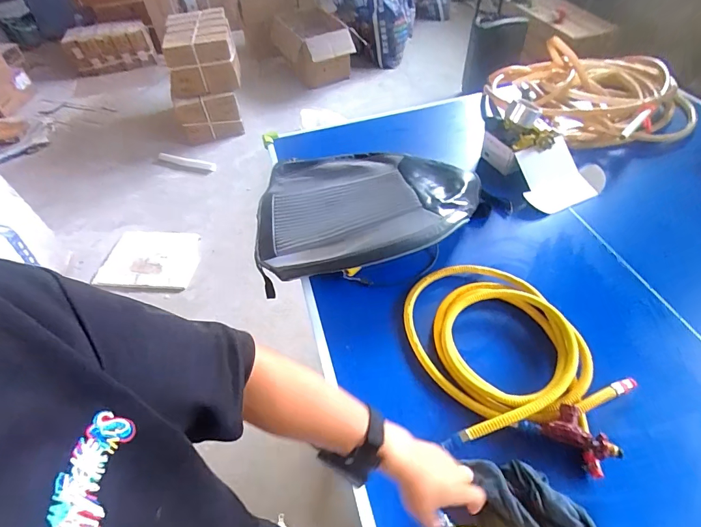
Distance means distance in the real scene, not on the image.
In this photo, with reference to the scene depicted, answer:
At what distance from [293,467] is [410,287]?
2.635 feet

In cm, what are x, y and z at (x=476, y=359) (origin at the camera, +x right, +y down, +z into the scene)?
(25.7, 19.5, 77.6)

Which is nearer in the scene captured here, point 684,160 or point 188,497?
point 188,497

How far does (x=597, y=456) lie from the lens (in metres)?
0.628

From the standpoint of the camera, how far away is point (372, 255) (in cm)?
89.1

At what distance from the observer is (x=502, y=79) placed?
5.424 ft

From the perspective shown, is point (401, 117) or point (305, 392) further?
point (401, 117)

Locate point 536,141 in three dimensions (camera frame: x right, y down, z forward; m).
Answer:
(0.561, -0.368, 1.147)

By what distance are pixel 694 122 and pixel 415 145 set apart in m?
0.962

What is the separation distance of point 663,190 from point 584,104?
1.373ft

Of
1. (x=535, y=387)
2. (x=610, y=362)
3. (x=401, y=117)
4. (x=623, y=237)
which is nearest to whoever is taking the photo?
(x=535, y=387)

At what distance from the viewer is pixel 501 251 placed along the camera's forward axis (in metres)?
1.003

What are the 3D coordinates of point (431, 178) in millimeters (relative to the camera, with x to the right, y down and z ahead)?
(231, -242, 1085)

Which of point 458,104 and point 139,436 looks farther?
point 458,104

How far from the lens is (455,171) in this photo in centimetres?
110.5

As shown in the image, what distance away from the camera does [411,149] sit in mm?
1455

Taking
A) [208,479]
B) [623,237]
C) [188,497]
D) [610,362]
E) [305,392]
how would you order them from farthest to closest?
[623,237] → [610,362] → [305,392] → [208,479] → [188,497]

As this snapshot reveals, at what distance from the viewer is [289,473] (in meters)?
1.273

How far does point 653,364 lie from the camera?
799 millimetres

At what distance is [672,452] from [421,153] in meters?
1.135

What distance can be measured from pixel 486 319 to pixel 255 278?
152.6cm

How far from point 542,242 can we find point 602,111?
71.6cm

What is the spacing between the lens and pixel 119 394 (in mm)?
225
